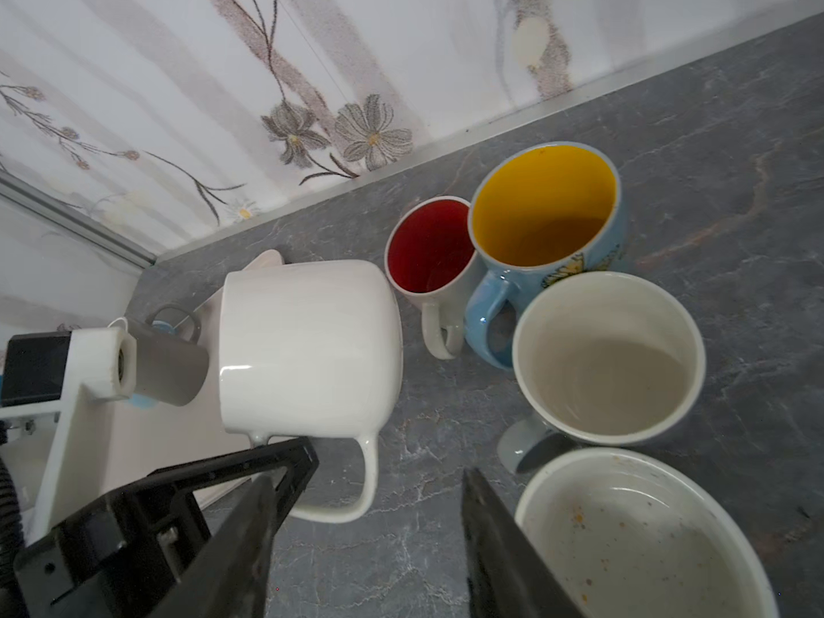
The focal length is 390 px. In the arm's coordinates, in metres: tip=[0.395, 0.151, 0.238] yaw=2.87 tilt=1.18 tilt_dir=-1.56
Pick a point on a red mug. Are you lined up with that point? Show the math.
Red mug: pixel (428, 249)
Where the gripper would land if it went straight down: (564, 541)
Error right in the picture ≈ -0.043 m
Error up in the picture ≈ 0.207 m
Picture right, in the arm's axes = (cos(yaw), sin(yaw)) = (cos(2.87), sin(2.87)) = (-0.963, 0.268)
Picture up, in the arm's axes = (-sin(yaw), cos(yaw)) = (-0.268, -0.963)
Move = error right × picture right + error up × picture up = -0.043 × (-0.963, 0.268) + 0.207 × (-0.268, -0.963) = (-0.014, -0.211) m
Target = tip + move = (0.395, 0.151) + (-0.014, -0.211) = (0.381, -0.060) m
Distance to move = √((-0.014)² + (-0.211)²) = 0.211 m
Lined up (within 0.02 m)? 0.211 ≥ 0.02, so no
